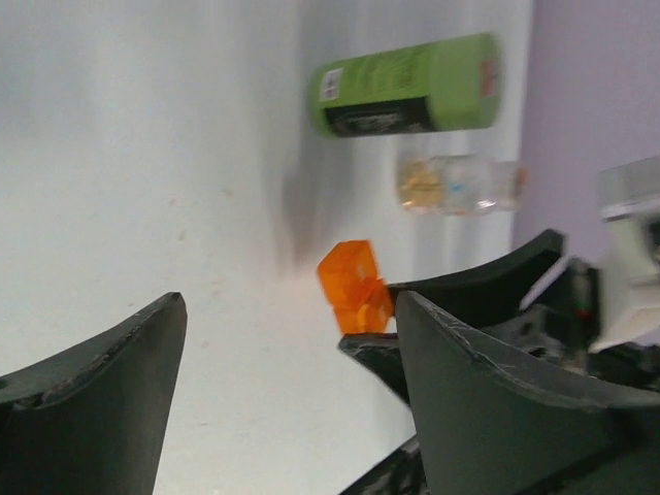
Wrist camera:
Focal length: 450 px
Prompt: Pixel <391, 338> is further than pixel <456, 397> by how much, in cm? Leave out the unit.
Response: 16.0

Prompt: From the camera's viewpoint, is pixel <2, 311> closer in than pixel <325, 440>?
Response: Yes

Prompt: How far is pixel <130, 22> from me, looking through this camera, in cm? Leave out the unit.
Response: 18.7

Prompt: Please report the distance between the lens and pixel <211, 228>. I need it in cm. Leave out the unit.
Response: 23.5

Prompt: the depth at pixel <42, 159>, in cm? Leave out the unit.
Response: 16.4

